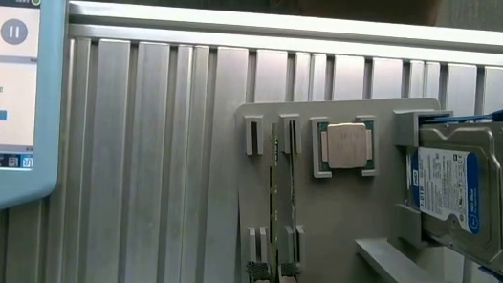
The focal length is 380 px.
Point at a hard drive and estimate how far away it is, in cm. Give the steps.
Position in the image: (479, 202)
Edge pixels: (473, 123), (478, 263)
Span in the image = √((478 − 473)² + (263 − 123)²) = 140 px
Physical span ≈ 10.0 cm
Distance from the camera = focal length × physical span ÷ span in the image = 380 × 10.0 ÷ 140 = 27.1 cm
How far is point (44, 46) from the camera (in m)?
0.35
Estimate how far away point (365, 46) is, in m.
0.39
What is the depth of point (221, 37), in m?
0.38
